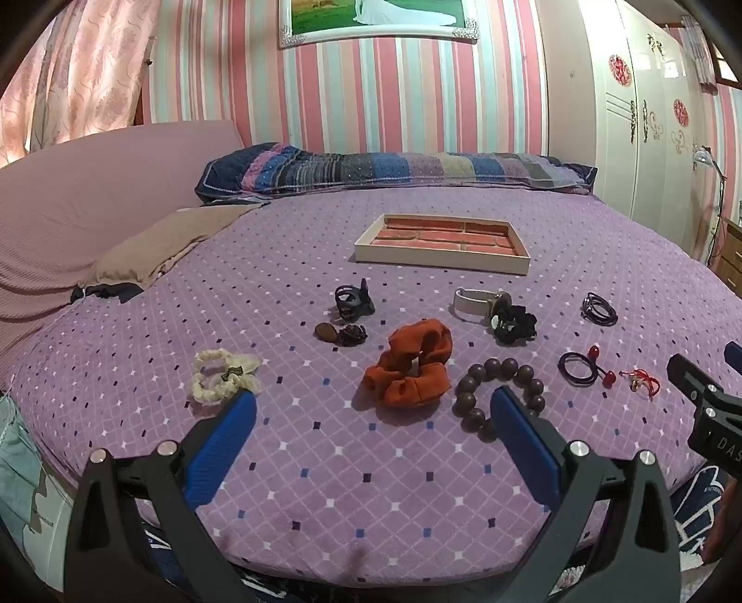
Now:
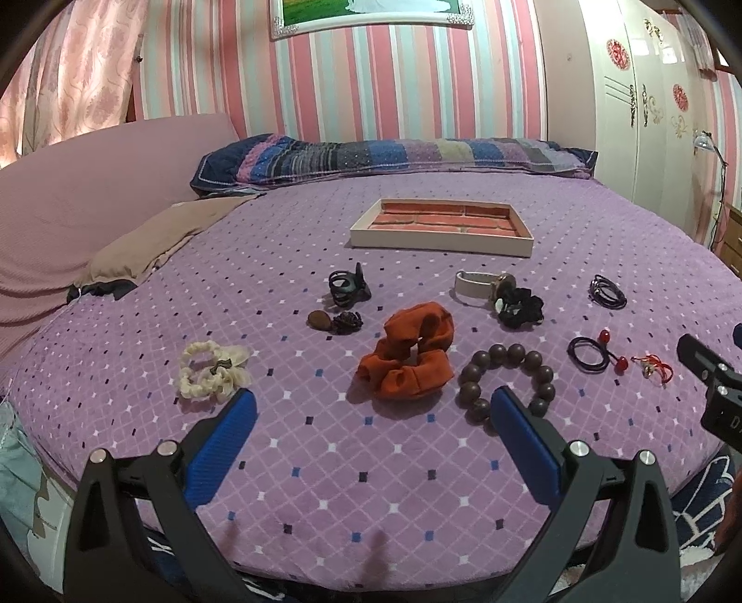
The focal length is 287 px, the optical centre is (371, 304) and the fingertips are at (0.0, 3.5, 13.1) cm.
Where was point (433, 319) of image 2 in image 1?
[434, 335]
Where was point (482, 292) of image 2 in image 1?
[479, 309]
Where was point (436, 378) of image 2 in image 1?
[435, 389]
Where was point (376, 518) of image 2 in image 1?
[379, 516]
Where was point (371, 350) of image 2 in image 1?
[375, 362]
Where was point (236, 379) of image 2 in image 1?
[248, 386]
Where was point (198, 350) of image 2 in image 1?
[210, 357]
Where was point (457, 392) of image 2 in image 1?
[454, 401]
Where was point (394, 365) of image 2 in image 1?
[397, 376]
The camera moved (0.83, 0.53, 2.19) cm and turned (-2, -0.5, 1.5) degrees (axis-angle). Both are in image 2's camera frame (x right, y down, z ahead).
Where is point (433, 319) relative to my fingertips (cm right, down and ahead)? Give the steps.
Same point in image 1: (434, 335)
Lens distortion: small
With the camera's turn undone = (434, 335) rotated by (2, 0.5, -1.5) degrees = (437, 323)
Parallax in x = 437 - 433 = 4 px, too small to triangulate
Estimated depth ≈ 23.8 cm
Right of the camera = (x - centre x) * depth / focal length = (433 - 371) * 23.8 / 287 = 5.1 cm
Down from the camera = (y - centre y) * depth / focal length = (319 - 304) * 23.8 / 287 = 1.2 cm
From the fingertips = (right, down, depth) - fingertips = (5.1, 1.2, 23.8) - (0.0, 3.5, 13.1) = (5.1, -2.3, 10.7) cm
Is that point where the fingertips would close? no
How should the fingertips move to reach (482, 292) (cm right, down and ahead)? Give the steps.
Same point in image 1: (479, 309)
Lens distortion: small
With the camera's turn undone = (479, 309) rotated by (2, 0.5, -1.5) degrees = (482, 296)
Parallax in y = 296 - 292 = 4 px, too small to triangulate
Estimated depth ≈ 33.0 cm
Right of the camera ≈ 13.5 cm
Down from the camera ≈ -1.5 cm
From the fingertips = (right, down, depth) - fingertips = (13.5, -1.5, 33.0) - (0.0, 3.5, 13.1) = (13.5, -5.0, 19.9) cm
Is that point where the fingertips would close? no
